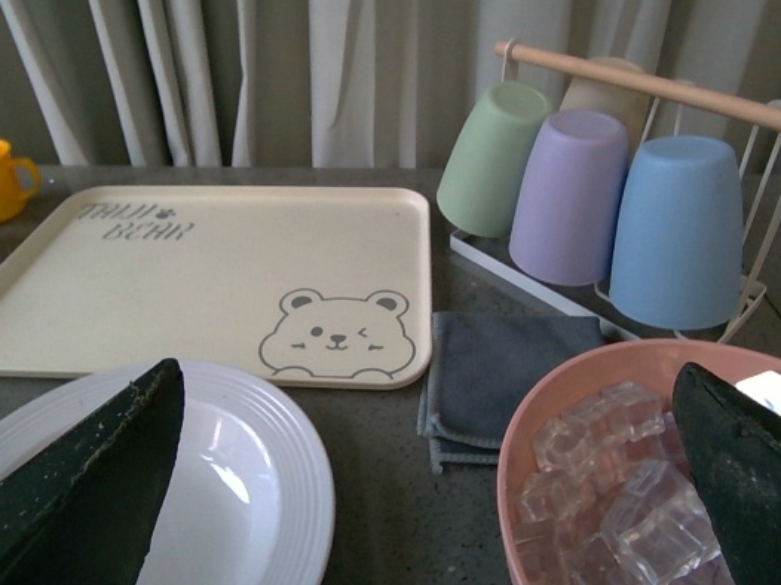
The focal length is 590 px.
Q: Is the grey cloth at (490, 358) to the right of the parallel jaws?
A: yes
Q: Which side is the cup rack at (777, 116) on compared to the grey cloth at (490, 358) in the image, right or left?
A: right
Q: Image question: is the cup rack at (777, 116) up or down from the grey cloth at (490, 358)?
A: up
